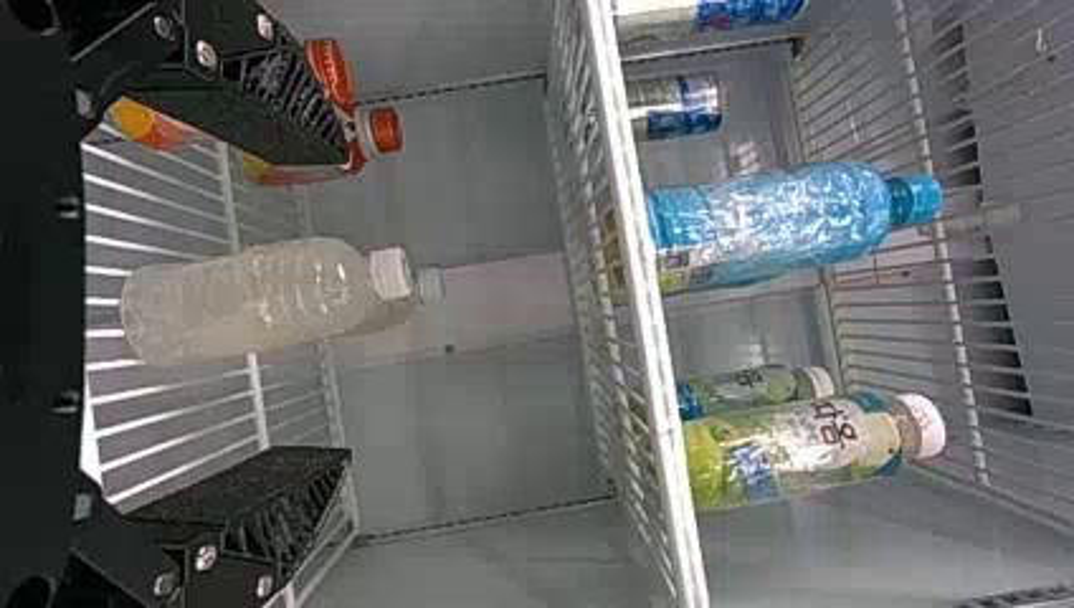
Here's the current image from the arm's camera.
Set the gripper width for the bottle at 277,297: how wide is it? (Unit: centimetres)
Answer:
approx. 6.0 centimeters
